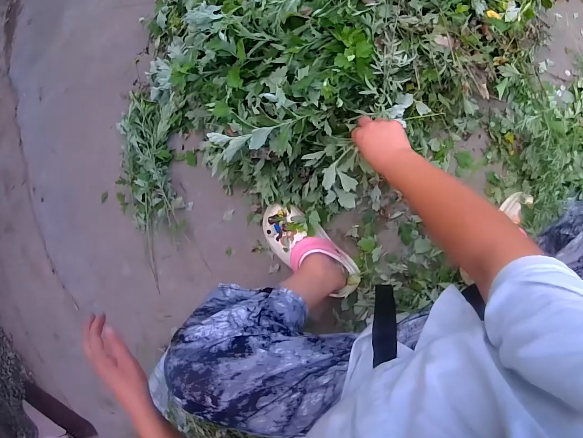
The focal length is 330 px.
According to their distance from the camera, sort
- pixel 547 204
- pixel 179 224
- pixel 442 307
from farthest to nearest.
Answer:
pixel 179 224 → pixel 547 204 → pixel 442 307

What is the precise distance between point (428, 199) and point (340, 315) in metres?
0.47

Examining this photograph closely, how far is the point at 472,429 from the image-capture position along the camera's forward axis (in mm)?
163

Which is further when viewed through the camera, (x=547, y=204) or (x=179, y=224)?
(x=179, y=224)

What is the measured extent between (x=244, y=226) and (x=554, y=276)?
2.210 ft

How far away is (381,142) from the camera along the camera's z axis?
45.1 centimetres

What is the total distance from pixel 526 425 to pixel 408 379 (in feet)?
0.37

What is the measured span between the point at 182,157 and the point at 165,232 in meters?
0.19

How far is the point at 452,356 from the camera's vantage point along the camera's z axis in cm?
22.5

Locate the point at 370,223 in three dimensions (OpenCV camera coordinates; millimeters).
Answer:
(178, 10, 730)

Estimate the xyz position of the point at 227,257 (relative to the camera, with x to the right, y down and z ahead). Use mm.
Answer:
(-161, 96, 808)

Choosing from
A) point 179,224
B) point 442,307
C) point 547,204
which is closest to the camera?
point 442,307

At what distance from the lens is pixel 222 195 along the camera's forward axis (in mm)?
794

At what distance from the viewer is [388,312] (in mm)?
454

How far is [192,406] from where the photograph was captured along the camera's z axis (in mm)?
348

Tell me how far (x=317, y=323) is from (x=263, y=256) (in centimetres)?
20.5

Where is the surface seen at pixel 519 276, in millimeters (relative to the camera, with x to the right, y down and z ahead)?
(184, 52, 222)

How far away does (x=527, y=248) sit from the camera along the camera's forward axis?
0.860 feet

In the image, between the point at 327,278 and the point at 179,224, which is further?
the point at 179,224

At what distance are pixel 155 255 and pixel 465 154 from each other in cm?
82.9

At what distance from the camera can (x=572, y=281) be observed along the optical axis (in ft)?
0.63

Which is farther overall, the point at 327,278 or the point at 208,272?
the point at 208,272

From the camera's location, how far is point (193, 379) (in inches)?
13.57
